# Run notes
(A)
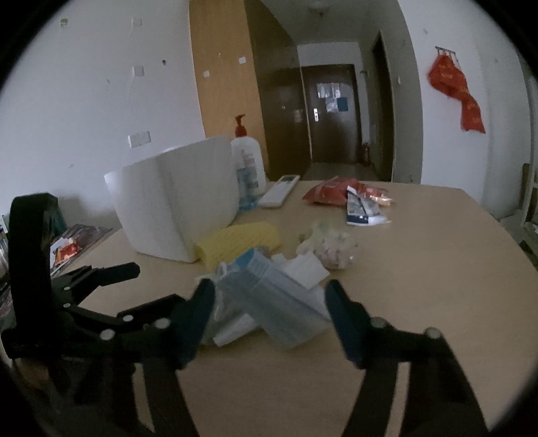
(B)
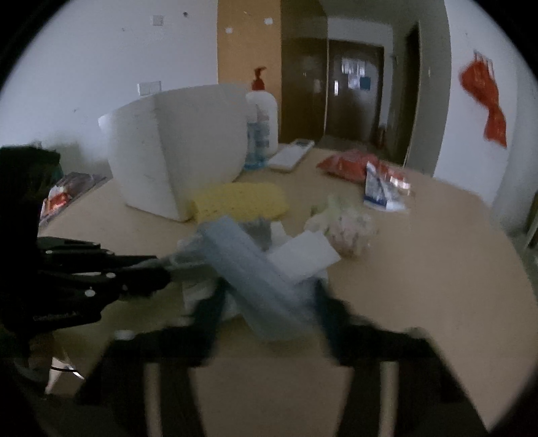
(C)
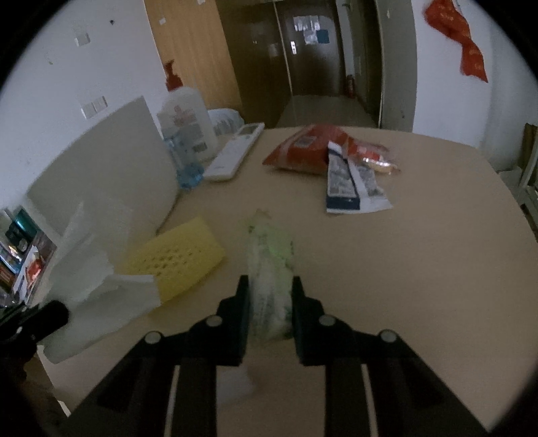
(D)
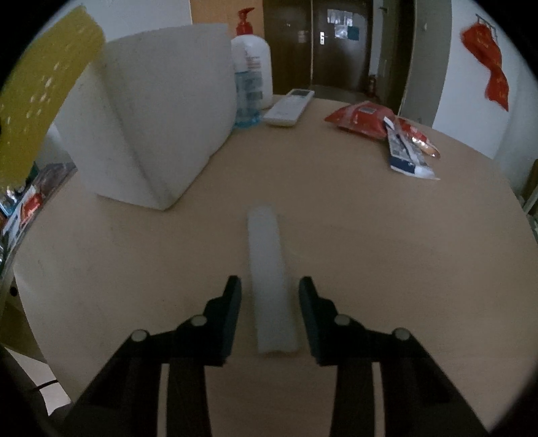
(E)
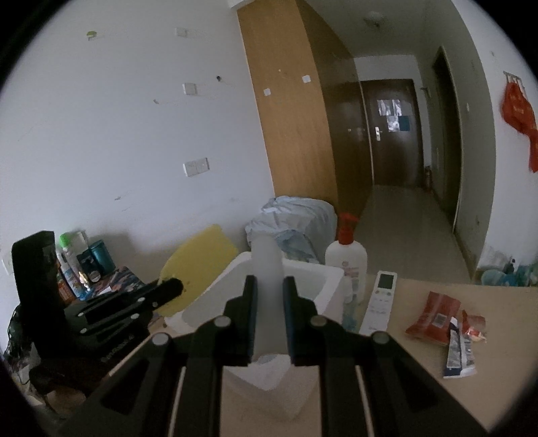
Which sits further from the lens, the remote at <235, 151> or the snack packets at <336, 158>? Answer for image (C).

The remote

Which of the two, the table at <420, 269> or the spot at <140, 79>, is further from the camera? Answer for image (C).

The spot at <140, 79>

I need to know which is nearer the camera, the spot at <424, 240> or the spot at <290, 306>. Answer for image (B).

The spot at <290, 306>

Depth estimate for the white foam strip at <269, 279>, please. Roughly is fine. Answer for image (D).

0.13 m

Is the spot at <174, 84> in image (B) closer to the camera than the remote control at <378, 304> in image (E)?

No

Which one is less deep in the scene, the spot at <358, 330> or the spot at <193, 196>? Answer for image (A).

The spot at <358, 330>

